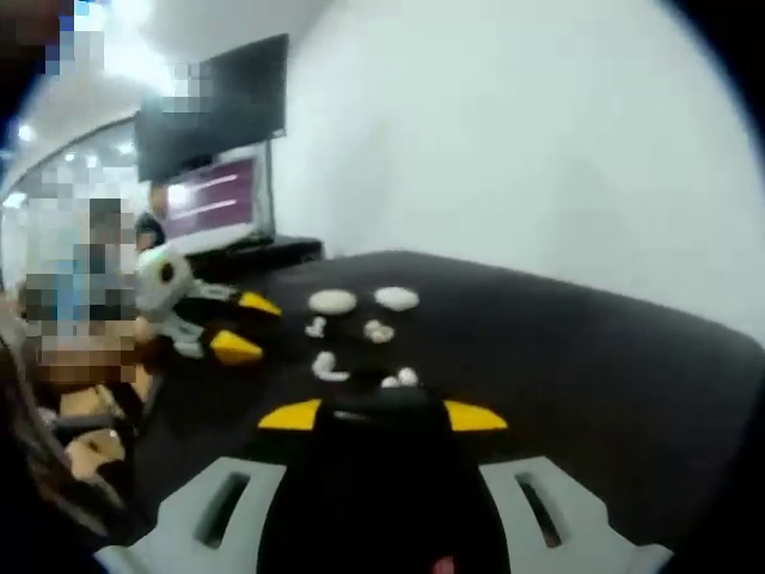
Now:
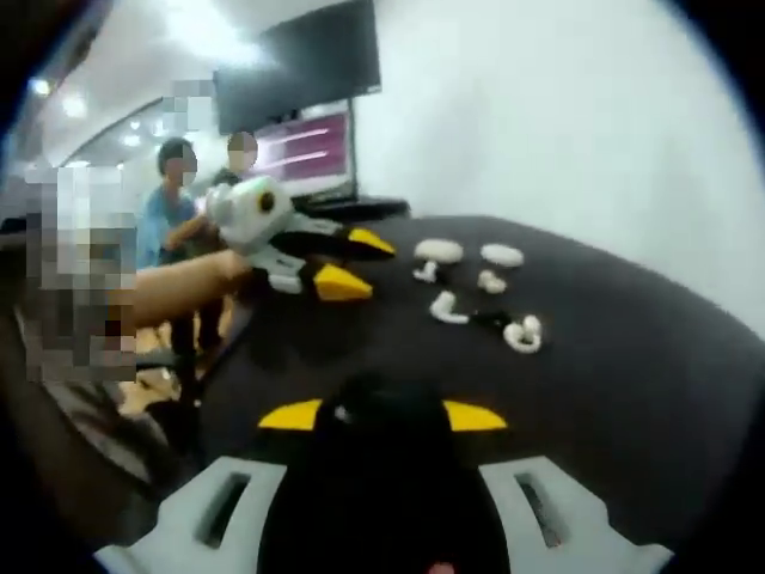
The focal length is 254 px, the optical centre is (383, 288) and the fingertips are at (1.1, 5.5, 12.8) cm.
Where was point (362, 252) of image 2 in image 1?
[253, 316]
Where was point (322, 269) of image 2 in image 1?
[217, 335]
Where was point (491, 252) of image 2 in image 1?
[385, 297]
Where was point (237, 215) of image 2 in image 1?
[143, 285]
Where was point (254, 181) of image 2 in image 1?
[156, 250]
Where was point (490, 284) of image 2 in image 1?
[375, 334]
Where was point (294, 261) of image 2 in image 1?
[194, 328]
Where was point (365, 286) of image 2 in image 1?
[255, 349]
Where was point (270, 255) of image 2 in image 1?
[174, 322]
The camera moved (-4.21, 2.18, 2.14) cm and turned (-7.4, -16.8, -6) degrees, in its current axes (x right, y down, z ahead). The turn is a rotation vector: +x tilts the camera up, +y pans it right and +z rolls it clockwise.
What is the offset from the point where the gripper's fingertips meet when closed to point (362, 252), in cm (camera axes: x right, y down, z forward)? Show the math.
Same point in image 1: (253, 316)
Lens distortion: too large to triangulate
Depth by eye ≈ 24.7 cm
Right of the camera = (x - centre x) · depth / focal length = (362 - 383) · 24.7 / 254 = -2.0 cm
Down from the camera = (y - centre y) · depth / focal length = (252 - 288) · 24.7 / 254 = -3.5 cm
Offset = (right, down, depth) - fingertips = (-2.0, -3.5, 24.7) - (1.1, 5.5, 12.8) = (-3.1, -9.0, 11.9) cm
Between the fingers? no
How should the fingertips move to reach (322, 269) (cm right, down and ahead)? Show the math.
Same point in image 1: (217, 335)
Lens distortion: too large to triangulate
Depth by eye ≈ 22.2 cm
Right of the camera = (x - centre x) · depth / focal length = (322 - 383) · 22.2 / 254 = -5.3 cm
Down from the camera = (y - centre y) · depth / focal length = (269 - 288) · 22.2 / 254 = -1.7 cm
Offset = (right, down, depth) - fingertips = (-5.3, -1.7, 22.2) - (1.1, 5.5, 12.8) = (-6.4, -7.2, 9.4) cm
Between the fingers? no
